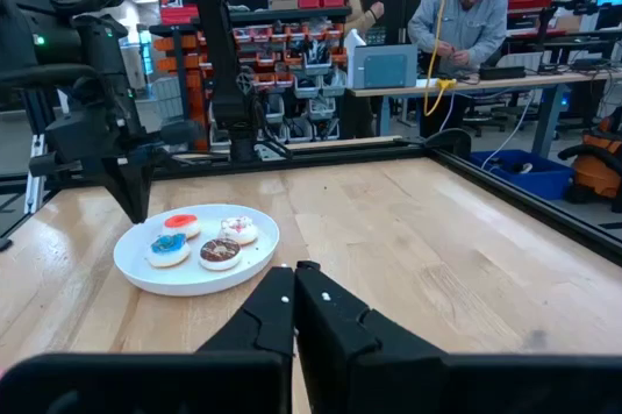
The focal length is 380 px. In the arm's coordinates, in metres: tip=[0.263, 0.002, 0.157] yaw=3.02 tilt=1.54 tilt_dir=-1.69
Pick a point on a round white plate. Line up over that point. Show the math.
Round white plate: at (197, 262)
Where the gripper would land: below the image
Gap right in the image ≈ -0.093 m
Gap up in the image ≈ 0.289 m
Image right, in the arm's axes = (cos(yaw), sin(yaw)) = (cos(3.02), sin(3.02)) = (-0.993, 0.121)
Image up, in the arm's axes = (-sin(yaw), cos(yaw)) = (-0.121, -0.993)
Move = gap right · image right + gap up · image up = -0.093 · (-0.993, 0.121) + 0.289 · (-0.121, -0.993) = (0.057, -0.298) m
New position = tip + move = (0.263, 0.002) + (0.057, -0.298) = (0.320, -0.296) m
Distance to move = √(0.057² + (-0.298)²) = 0.303 m
Lined up before the move (within 0.02 m)? 0.303 ≥ 0.02, so no
